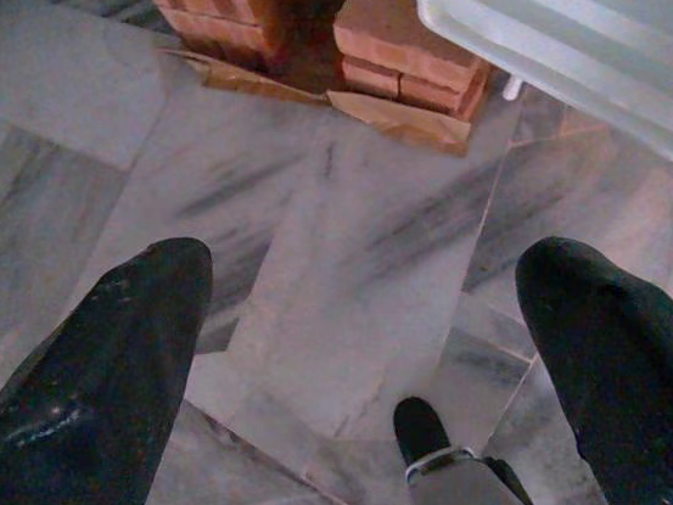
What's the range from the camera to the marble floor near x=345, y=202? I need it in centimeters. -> 77.4 centimeters
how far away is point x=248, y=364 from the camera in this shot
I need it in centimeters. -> 74.6 centimeters
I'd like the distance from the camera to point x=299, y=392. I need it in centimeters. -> 72.4 centimeters
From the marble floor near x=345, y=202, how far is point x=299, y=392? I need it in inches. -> 11.5 inches
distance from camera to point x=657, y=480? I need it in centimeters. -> 6.3 centimeters
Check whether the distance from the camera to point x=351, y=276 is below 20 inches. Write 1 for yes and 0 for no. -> 0
